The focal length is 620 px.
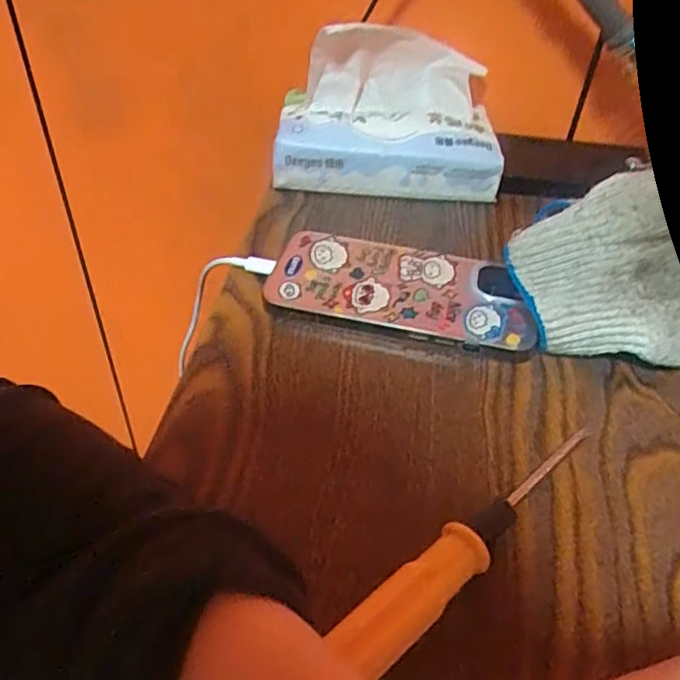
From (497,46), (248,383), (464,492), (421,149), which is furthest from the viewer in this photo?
(497,46)

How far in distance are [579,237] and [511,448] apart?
4.23 inches

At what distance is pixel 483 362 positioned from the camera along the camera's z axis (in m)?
0.307

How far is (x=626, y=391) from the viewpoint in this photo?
0.993ft

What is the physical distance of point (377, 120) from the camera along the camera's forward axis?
0.395 m

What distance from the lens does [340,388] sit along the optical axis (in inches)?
11.60

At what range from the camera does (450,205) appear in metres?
0.405

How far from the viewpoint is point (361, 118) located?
0.394 meters

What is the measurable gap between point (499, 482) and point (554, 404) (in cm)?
5.4

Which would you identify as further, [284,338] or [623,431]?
[284,338]

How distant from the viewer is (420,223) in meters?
0.397

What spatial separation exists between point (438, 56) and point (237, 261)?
19.6 centimetres

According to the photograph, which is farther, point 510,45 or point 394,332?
point 510,45

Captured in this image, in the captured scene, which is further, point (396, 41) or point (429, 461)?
point (396, 41)

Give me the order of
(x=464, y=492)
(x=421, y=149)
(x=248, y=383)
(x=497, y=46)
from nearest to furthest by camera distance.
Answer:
(x=464, y=492), (x=248, y=383), (x=421, y=149), (x=497, y=46)

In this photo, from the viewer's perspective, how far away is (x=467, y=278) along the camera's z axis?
340 millimetres

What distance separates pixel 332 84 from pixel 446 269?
0.147 metres

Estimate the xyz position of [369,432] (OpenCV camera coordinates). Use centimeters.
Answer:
(1.3, 4.2, 28.0)

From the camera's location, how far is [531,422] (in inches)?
11.27

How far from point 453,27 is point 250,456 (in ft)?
1.081

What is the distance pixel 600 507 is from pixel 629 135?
0.305 m

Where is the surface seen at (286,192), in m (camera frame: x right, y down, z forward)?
(-0.035, -0.097, 0.407)

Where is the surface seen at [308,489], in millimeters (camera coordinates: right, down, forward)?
(-13, 62, 258)
